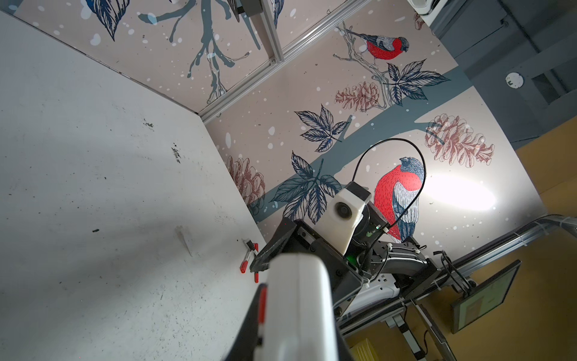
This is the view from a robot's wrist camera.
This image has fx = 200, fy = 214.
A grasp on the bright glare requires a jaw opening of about 9.3 cm.
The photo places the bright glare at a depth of 73.4 cm.
